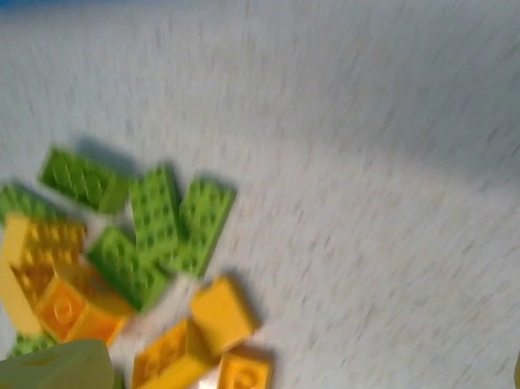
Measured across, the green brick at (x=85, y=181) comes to 3 centimetres.
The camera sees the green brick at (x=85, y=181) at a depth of 29 centimetres.
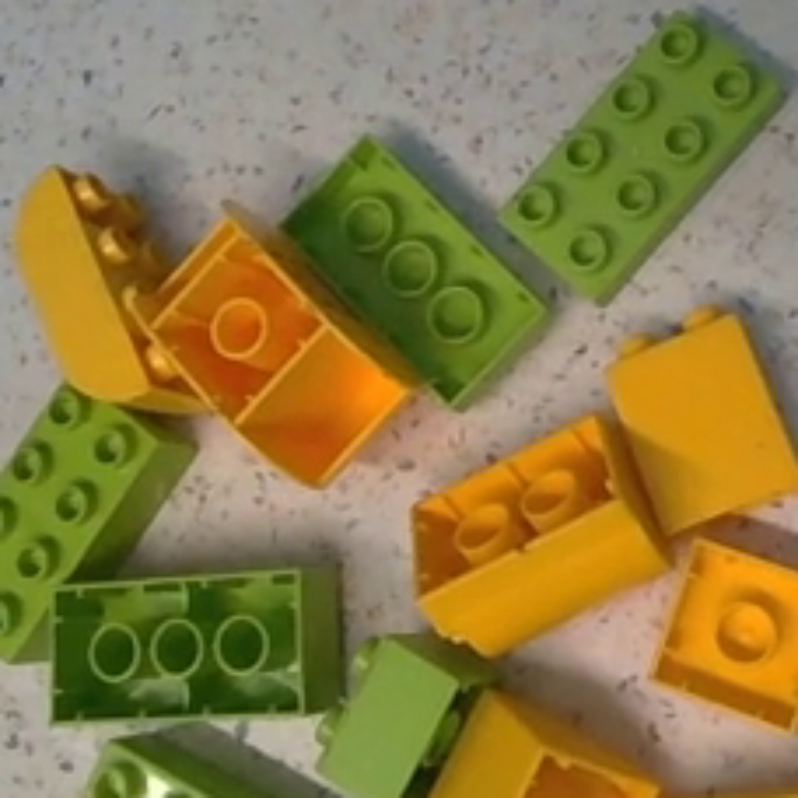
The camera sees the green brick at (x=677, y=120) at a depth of 30 centimetres.
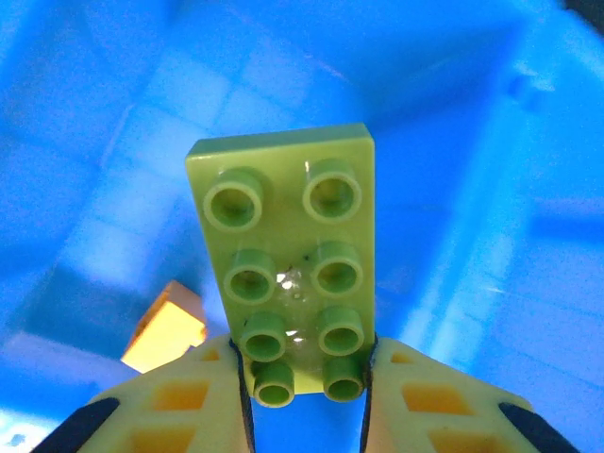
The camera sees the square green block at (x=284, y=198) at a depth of 7 centimetres.
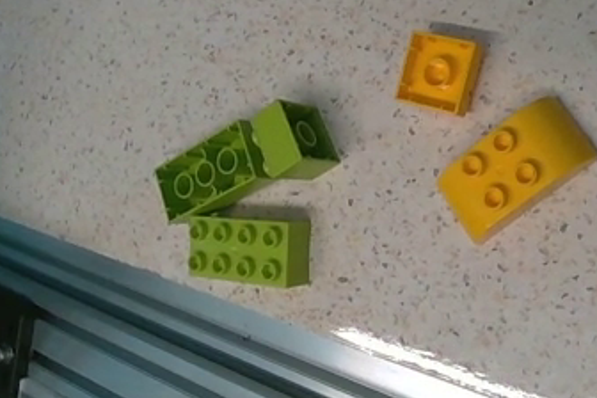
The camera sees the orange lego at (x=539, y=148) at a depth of 27 centimetres.
